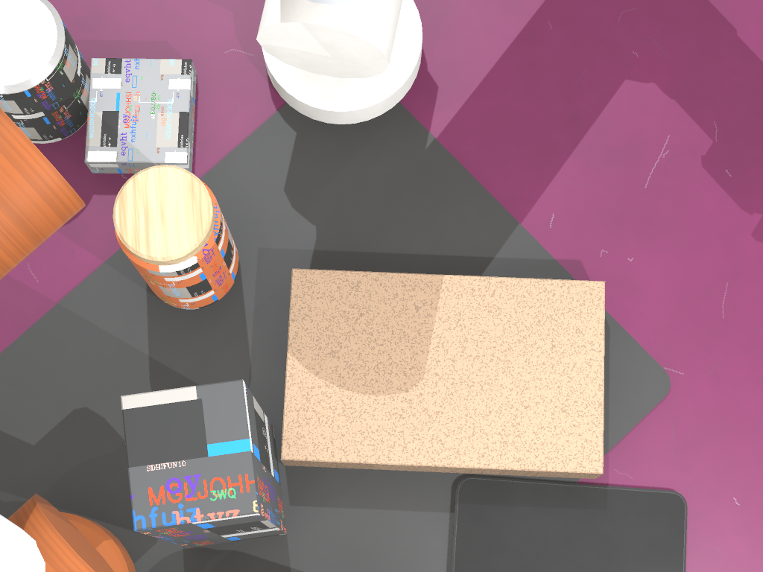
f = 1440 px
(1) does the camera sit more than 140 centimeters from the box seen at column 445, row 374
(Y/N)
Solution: N
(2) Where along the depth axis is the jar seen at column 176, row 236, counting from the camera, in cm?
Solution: roughly 87.3 centimeters
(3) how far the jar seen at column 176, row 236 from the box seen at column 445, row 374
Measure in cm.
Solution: roughly 20.5 centimeters
